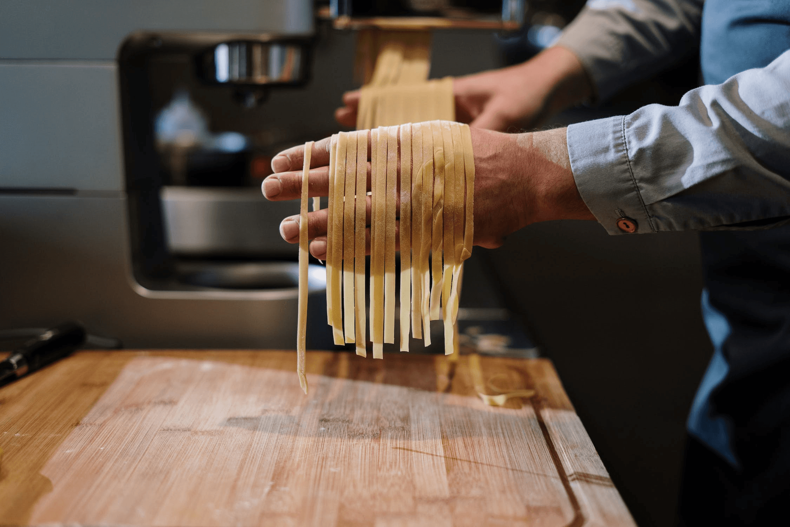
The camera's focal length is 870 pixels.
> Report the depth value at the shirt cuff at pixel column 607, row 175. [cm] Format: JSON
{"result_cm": 60.6}
